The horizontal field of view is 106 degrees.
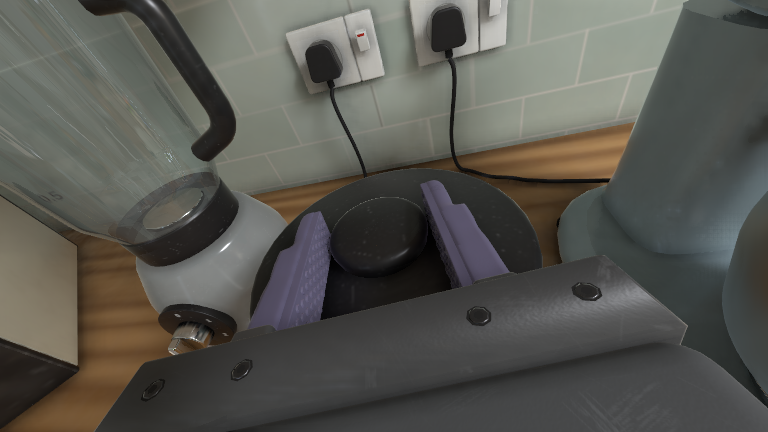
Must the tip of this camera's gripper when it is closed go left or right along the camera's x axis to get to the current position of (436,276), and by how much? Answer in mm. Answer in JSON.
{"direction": "right", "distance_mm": 28}

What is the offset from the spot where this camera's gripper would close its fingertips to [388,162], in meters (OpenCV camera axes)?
(0.013, -0.099, 0.391)

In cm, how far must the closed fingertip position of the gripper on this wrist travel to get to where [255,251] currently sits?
19.2

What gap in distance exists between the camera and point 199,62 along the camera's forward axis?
190 millimetres

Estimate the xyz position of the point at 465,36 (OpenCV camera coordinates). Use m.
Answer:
(0.103, -0.228, 0.369)

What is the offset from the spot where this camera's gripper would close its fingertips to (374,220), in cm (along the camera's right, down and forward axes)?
(0.0, 0.4, -0.8)

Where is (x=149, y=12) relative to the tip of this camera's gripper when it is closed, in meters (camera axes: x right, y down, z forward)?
(-0.129, -0.115, 0.014)

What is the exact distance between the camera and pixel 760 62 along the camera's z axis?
6.82 inches

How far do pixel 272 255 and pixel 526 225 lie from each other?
13.6 cm

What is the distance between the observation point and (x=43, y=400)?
37.7cm

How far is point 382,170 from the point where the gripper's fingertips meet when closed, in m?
0.41

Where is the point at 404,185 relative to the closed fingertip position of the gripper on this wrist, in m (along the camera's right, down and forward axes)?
(0.018, -0.018, 0.033)

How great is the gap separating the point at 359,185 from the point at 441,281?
0.10m

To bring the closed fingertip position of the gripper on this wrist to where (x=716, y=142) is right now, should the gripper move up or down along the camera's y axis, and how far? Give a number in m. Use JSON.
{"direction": "up", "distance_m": 0.051}

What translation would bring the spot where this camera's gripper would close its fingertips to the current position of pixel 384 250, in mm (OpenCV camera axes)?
(5, 17, -24)

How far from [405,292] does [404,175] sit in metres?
0.09

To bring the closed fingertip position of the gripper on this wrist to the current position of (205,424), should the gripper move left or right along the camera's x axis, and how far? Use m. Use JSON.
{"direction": "left", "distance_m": 0.028}

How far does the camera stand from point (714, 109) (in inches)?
7.88

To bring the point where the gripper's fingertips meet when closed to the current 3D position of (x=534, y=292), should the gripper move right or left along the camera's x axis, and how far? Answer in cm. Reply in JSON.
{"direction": "right", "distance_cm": 3.5}

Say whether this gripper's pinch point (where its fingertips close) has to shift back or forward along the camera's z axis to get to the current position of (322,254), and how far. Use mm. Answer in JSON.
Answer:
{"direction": "back", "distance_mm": 20}
